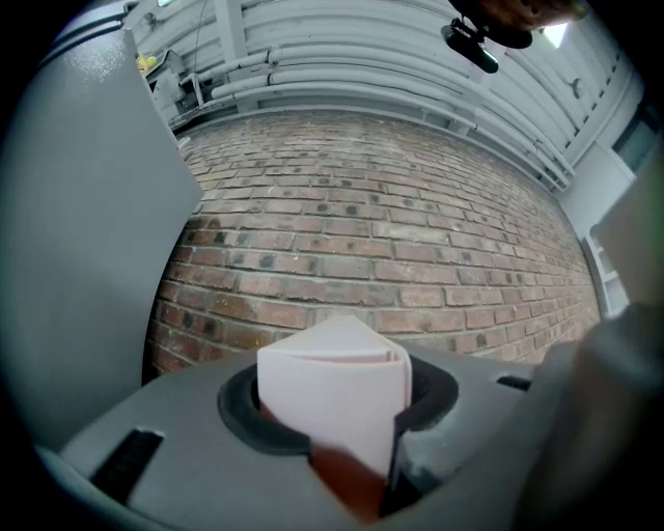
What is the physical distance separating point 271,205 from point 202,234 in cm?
22.5

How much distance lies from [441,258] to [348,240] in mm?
259

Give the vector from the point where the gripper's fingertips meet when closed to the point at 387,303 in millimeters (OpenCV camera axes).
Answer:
(107, 34, 214)

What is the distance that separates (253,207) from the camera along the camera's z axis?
42.2 centimetres

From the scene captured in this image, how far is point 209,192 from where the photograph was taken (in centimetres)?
45.5

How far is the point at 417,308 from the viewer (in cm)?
32.0

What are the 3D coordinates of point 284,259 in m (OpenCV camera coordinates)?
(-0.116, -0.008, 0.358)

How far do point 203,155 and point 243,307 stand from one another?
0.879 m

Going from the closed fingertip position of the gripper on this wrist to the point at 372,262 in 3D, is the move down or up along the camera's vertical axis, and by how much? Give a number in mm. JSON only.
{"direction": "up", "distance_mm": 54}

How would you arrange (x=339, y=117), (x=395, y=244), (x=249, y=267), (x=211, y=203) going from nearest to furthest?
(x=249, y=267), (x=395, y=244), (x=211, y=203), (x=339, y=117)

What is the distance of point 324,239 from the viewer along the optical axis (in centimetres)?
38.4

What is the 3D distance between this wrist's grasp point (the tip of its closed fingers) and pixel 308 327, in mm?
212

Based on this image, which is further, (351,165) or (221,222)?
(351,165)

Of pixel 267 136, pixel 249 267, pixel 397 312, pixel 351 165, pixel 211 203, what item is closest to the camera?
pixel 397 312

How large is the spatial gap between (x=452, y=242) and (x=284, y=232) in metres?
0.480

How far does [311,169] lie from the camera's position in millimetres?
502

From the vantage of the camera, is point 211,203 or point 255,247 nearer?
point 255,247

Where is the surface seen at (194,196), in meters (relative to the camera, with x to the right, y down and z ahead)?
(-0.384, -0.183, 0.326)

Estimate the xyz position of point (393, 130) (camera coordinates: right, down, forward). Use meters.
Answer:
(0.345, -0.777, 0.719)

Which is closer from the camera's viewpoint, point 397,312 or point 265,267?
point 397,312

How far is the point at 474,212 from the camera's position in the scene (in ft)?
1.528

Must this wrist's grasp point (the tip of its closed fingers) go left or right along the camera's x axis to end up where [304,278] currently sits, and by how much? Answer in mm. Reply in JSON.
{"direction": "left", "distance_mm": 74}

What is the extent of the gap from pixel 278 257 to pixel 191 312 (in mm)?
259

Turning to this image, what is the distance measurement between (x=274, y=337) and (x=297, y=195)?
38.9cm

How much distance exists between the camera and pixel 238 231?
38.7 centimetres

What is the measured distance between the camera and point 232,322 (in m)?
0.292

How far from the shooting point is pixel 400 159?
22.30 inches
